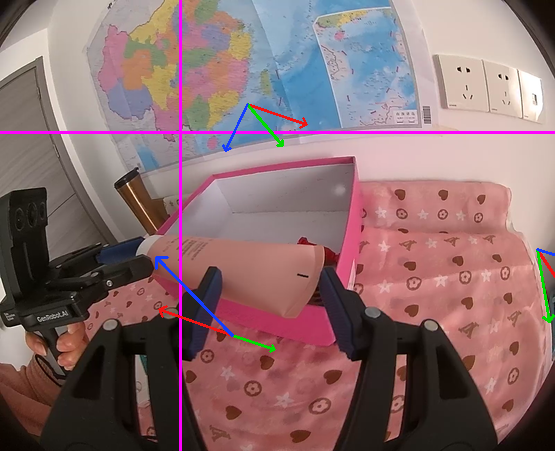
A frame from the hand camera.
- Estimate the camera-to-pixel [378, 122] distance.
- The camera is 0.271m from pixel [378, 122].
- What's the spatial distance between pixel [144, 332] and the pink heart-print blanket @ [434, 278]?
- About 0.292m apart.
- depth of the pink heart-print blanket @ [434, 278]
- Estimated at 0.201m.
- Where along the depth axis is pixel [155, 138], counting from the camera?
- 0.512m, roughly.
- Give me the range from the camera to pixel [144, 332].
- Close to 0.065m.
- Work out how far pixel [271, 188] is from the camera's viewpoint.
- Estimated at 0.400m.
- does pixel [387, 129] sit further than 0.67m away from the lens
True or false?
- false
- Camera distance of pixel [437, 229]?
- About 0.276m from the camera.
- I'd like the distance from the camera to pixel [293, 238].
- Approximately 0.358m.
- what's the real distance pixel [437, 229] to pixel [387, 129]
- approx 0.185m
